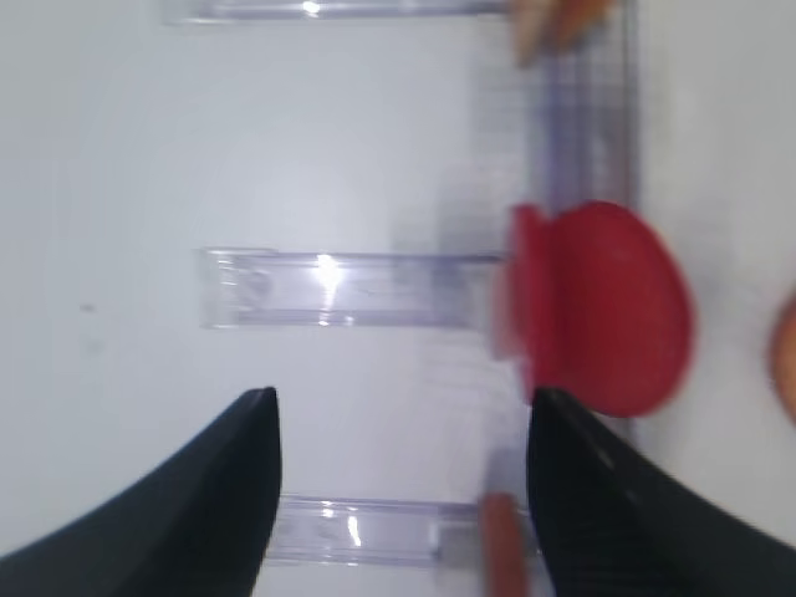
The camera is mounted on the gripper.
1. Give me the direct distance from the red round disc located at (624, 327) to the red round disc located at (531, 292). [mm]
Just about 38 mm.
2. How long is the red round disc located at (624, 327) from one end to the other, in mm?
Somewhere around 79 mm.
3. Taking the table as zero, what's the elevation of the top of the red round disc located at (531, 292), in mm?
Its top is 77 mm up.
